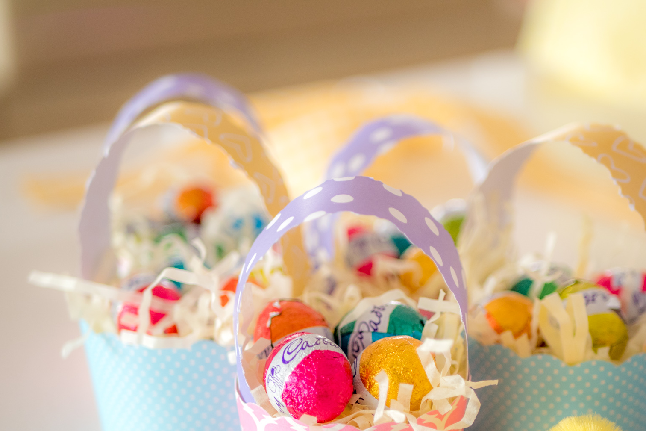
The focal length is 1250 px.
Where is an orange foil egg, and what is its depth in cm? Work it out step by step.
Pixel: (289, 320)
Opposite edges: (255, 322), (324, 320)
Size in pixels = √((324 − 255)² + (322 − 320)²) = 69 px
Physical size ≈ 2.1 cm
Depth = focal length × physical size / size in pixels = 1250 × 2.1 / 69 = 38.0 cm
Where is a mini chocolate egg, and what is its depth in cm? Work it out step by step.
Pixel: (308, 376)
Opposite edges: (274, 349), (345, 406)
Size in pixels = √((345 − 274)² + (406 − 349)²) = 91 px
Physical size ≈ 2.5 cm
Depth = focal length × physical size / size in pixels = 1250 × 2.5 / 91 = 34.3 cm
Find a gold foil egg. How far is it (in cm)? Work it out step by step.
Pixel: (394, 368)
Opposite edges: (362, 352), (430, 387)
Size in pixels = √((430 − 362)² + (387 − 352)²) = 76 px
Physical size ≈ 2.2 cm
Depth = focal length × physical size / size in pixels = 1250 × 2.2 / 76 = 36.2 cm
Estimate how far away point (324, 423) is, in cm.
35.0
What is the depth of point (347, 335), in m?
0.381
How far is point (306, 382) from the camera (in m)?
0.344
